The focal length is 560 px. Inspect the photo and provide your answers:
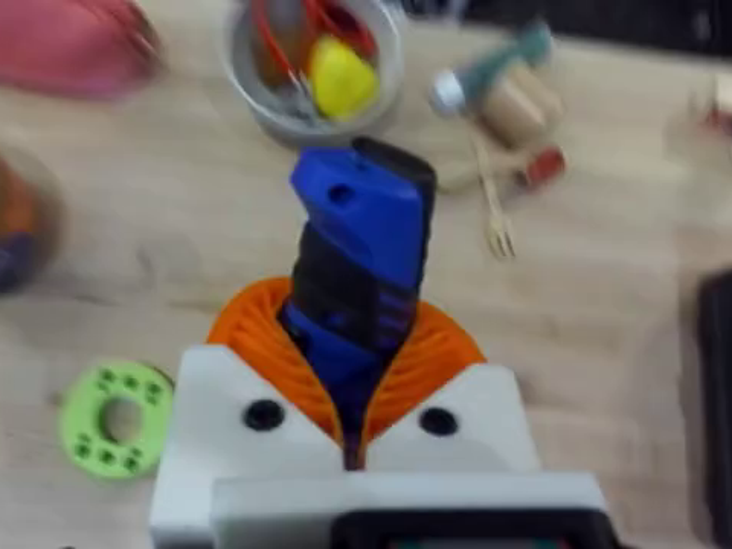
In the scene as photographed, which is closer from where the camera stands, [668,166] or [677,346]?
[677,346]

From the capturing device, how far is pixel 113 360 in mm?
457

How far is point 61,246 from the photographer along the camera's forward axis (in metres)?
0.473

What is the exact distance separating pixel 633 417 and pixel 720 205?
0.236 meters

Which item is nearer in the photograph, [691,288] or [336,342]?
[336,342]

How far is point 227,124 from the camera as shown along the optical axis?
1.703 feet

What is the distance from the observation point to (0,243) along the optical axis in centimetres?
40.5

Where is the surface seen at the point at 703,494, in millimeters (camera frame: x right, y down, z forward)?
(289, 189, 496)

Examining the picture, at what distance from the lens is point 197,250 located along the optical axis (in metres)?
0.488

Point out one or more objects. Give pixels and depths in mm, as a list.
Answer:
- blue pen-shaped electric screwdriver (359, 252): 150 mm

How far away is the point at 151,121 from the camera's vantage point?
0.509 m

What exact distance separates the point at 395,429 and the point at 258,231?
15.78 inches

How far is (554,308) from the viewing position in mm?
521

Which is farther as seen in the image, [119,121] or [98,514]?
[119,121]

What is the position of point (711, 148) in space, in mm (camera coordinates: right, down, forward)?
(351, -129, 585)

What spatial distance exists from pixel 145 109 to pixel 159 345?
223mm

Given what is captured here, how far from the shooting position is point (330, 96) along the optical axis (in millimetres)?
478

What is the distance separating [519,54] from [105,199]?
409 millimetres
